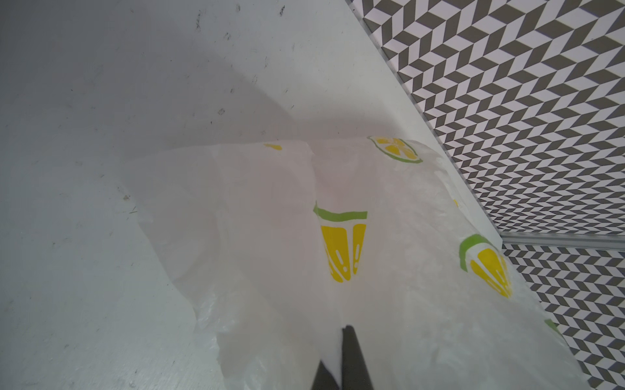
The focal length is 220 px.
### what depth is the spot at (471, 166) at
about 21.3 inches

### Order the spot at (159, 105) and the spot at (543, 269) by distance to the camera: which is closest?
the spot at (159, 105)

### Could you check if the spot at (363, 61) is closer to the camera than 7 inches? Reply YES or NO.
NO

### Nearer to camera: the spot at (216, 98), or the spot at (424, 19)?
the spot at (216, 98)

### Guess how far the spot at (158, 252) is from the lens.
about 6.6 inches

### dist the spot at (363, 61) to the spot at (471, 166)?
about 15.0 inches

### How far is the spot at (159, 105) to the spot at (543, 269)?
about 40.6 inches

